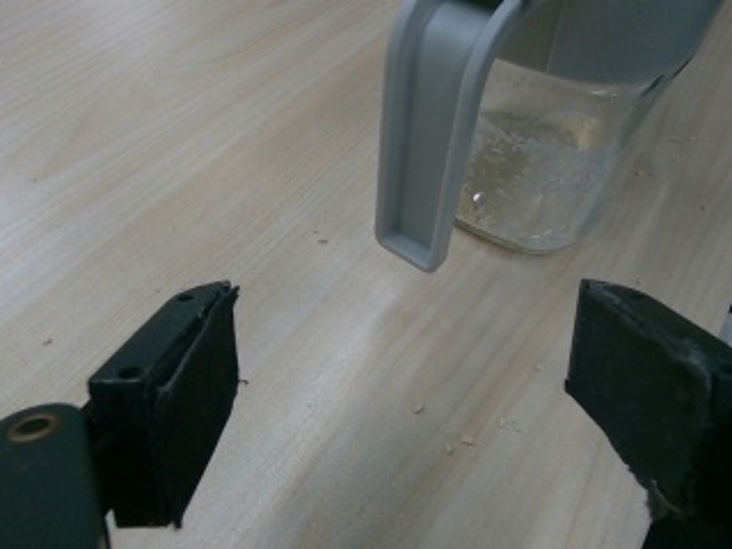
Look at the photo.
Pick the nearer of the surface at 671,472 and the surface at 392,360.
surface at 671,472
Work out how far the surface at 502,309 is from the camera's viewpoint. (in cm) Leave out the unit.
16.1
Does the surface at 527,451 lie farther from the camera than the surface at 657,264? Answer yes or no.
no
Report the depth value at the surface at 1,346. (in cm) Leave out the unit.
15.7
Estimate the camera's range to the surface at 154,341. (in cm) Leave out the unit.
7.3
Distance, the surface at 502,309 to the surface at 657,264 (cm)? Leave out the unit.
5.9
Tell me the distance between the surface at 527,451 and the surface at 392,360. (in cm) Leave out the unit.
4.5
